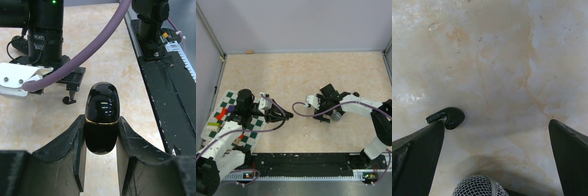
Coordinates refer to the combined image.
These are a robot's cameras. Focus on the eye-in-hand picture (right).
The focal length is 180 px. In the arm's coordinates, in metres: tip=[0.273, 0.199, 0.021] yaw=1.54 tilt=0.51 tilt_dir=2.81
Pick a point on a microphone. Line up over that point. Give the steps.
Microphone: pixel (479, 186)
Where the gripper would land: (494, 118)
Gap right in the picture ≈ -0.016 m
Gap up in the picture ≈ -0.052 m
Picture right, in the arm's axes = (cos(yaw), sin(yaw)) = (cos(1.54), sin(1.54)) = (0.031, 1.000)
Picture up, in the arm's axes = (-sin(yaw), cos(yaw)) = (-1.000, 0.031)
Move = gap right · picture right + gap up · picture up = -0.016 · (0.031, 1.000) + (-0.052) · (-1.000, 0.031) = (0.052, -0.018) m
Target = tip + move = (0.273, 0.199) + (0.052, -0.018) = (0.325, 0.181) m
Length of the move = √(0.052² + (-0.018)²) = 0.055 m
Lined up already (within 0.02 m)? 0.055 ≥ 0.02, so no
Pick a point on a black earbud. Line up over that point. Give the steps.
Black earbud: pixel (450, 117)
Where the gripper would land: (494, 118)
Gap right in the picture ≈ -0.037 m
Gap up in the picture ≈ 0.006 m
Picture right, in the arm's axes = (cos(yaw), sin(yaw)) = (cos(1.54), sin(1.54)) = (0.031, 1.000)
Picture up, in the arm's axes = (-sin(yaw), cos(yaw)) = (-1.000, 0.031)
Move = gap right · picture right + gap up · picture up = -0.037 · (0.031, 1.000) + 0.006 · (-1.000, 0.031) = (-0.007, -0.037) m
Target = tip + move = (0.273, 0.199) + (-0.007, -0.037) = (0.266, 0.162) m
Length of the move = √((-0.007)² + (-0.037)²) = 0.038 m
Lined up already (within 0.02 m)? 0.038 ≥ 0.02, so no
